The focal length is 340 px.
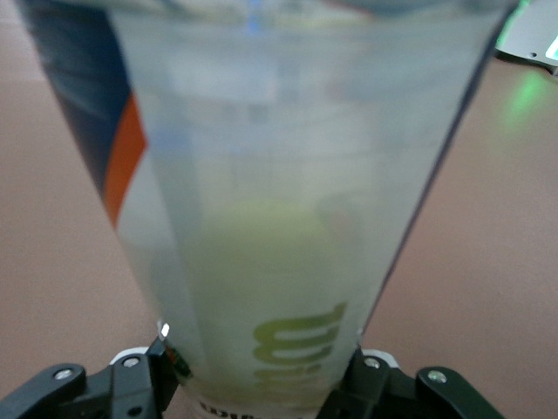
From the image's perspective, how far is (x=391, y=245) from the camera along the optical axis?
124 mm

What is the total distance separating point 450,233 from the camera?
288mm

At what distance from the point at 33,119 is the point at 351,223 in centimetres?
43.1

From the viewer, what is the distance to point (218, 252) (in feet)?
0.231

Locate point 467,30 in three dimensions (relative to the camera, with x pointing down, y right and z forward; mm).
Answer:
(-66, 68, 122)

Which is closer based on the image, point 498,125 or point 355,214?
point 355,214

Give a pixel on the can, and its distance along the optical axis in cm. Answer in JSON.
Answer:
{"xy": [269, 192], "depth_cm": 6.3}

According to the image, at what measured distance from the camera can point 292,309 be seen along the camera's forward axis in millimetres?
80

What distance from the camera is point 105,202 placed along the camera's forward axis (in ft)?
0.254

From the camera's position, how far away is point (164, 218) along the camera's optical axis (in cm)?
7.0

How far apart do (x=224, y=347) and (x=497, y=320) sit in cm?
21.9

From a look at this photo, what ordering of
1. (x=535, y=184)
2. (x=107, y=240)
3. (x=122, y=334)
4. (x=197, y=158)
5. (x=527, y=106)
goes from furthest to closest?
(x=527, y=106) → (x=535, y=184) → (x=107, y=240) → (x=122, y=334) → (x=197, y=158)

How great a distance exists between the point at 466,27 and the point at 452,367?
18.8cm

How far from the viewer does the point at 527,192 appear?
0.333 m

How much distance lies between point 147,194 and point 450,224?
0.943 ft

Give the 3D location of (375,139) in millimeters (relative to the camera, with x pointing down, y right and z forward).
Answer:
(-15, 18, 67)

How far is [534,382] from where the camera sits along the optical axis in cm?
20.4

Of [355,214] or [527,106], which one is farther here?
[527,106]
